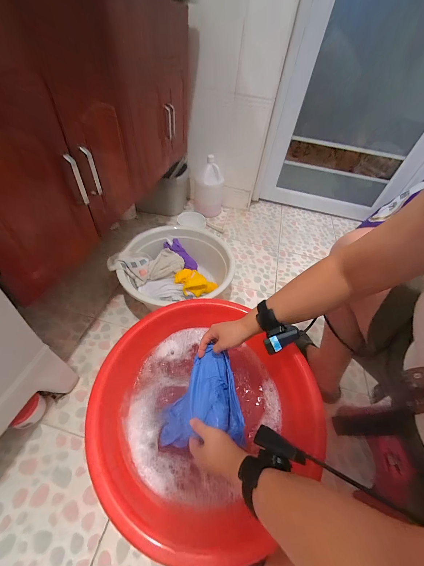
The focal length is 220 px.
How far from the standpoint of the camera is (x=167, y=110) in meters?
0.735

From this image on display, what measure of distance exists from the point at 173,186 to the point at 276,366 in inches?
34.49

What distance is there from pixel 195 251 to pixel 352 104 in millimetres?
1236

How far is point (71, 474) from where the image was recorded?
1.613 ft

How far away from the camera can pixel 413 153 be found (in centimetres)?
100.2

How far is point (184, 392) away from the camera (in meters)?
0.544

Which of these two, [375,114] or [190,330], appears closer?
[190,330]

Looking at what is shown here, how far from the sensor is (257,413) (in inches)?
21.30

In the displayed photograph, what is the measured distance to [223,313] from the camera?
621 mm

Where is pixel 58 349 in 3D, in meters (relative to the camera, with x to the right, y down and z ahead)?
(-0.473, 0.204, 0.676)

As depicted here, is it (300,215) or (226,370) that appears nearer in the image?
(226,370)

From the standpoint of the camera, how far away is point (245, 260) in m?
0.977

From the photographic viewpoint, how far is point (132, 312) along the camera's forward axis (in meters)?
0.775

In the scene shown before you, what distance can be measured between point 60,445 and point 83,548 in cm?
19.4

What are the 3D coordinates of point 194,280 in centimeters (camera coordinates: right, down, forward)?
(-6.4, -0.8, 77.9)

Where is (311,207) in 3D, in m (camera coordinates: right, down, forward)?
(0.561, -0.428, 1.242)

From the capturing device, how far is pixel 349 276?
352 mm

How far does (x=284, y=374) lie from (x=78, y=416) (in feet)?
1.752

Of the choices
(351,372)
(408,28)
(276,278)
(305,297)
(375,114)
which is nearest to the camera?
(305,297)

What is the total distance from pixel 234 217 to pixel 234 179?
185 mm

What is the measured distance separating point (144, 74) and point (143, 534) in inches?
39.67

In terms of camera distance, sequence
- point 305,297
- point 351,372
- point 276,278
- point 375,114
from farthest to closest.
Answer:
point 375,114, point 276,278, point 351,372, point 305,297

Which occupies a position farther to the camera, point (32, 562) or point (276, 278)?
point (276, 278)
